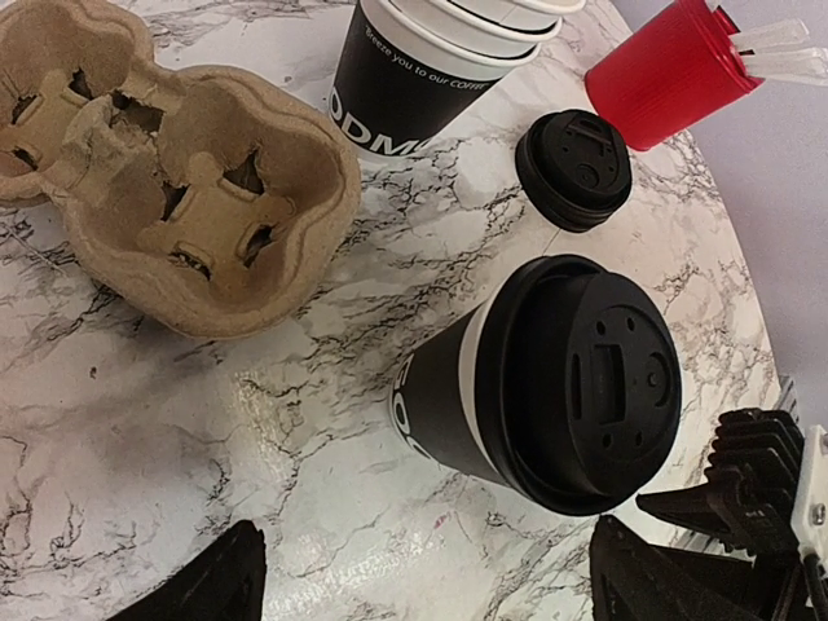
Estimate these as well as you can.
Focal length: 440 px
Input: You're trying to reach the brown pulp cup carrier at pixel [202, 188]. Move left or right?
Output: left
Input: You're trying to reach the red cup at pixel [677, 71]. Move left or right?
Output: right
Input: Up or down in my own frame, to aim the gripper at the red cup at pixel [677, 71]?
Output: up
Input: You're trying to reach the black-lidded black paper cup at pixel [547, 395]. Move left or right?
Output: right
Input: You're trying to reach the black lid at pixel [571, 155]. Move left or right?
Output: right
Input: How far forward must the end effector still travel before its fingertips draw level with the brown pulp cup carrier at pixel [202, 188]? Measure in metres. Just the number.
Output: 0.125
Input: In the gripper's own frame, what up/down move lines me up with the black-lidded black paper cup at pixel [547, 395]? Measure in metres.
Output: up by 0.021
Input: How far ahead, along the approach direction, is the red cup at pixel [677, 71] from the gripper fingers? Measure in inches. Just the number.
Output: 11.5
